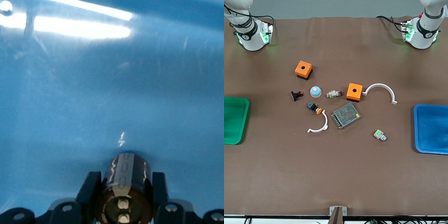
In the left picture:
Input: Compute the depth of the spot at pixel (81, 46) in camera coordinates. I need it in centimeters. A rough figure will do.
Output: 17cm
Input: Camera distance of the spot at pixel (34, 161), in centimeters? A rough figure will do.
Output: 19cm
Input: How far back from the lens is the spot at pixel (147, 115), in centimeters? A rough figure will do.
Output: 17cm
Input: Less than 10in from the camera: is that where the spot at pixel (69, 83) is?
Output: yes
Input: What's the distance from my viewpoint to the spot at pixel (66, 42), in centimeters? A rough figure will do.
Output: 17cm
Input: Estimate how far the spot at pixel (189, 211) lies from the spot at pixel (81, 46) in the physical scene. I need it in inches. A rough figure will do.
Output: 4in
